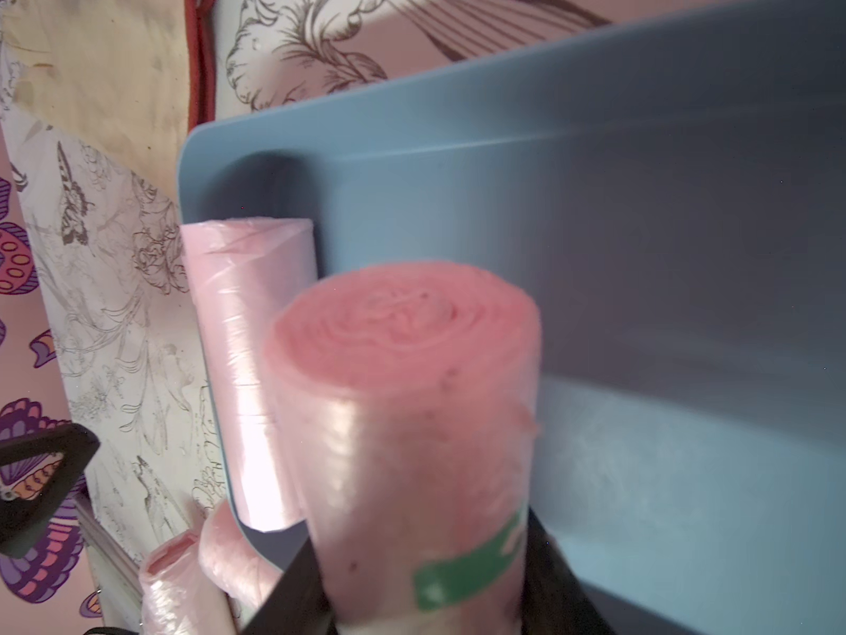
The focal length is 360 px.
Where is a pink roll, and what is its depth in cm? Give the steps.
Location: (250, 259)
Endpoints: (245, 219), (277, 529)
Apparent size = sqrt((277 - 245)^2 + (529 - 219)^2) = 312 px
Actual size ≈ 12.8 cm
Depth = focal length * actual size / apparent size = 360 * 12.8 / 312 = 14.8 cm
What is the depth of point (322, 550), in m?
0.064
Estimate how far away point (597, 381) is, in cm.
11.9
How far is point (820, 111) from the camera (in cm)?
8.2
